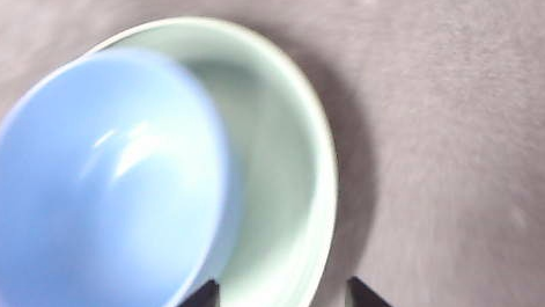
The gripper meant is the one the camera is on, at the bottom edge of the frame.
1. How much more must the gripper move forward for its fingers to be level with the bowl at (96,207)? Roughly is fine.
15 cm.
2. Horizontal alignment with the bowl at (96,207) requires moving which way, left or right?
Left.
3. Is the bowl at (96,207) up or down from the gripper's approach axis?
Down.
